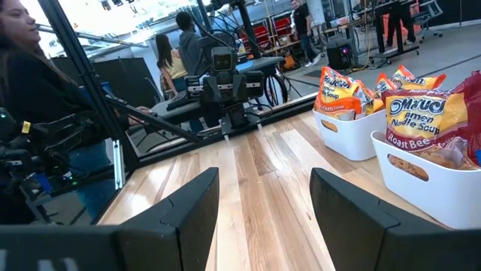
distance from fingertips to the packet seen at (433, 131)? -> Approx. 230 mm
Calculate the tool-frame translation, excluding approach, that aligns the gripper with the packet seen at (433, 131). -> 183 mm to the right / 26 mm down
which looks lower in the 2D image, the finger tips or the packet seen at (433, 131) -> The finger tips
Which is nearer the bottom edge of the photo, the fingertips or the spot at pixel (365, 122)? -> The fingertips
